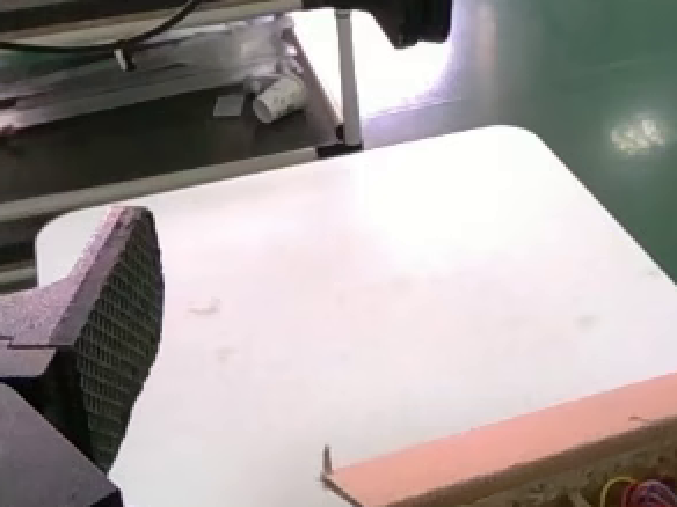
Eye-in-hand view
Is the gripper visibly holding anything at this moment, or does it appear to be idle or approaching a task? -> No held object is visible; the task is unclear.
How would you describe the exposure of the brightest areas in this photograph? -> The brightest areas are overexposed, appearing washed out to nearly pure white.
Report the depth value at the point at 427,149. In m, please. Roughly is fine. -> 1.21 m
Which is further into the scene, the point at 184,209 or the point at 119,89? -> the point at 119,89
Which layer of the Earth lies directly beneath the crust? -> The mantle.
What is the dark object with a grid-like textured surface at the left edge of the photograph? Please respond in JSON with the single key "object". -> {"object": "gripper finger"}
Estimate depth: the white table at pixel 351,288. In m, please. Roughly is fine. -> 1.00 m
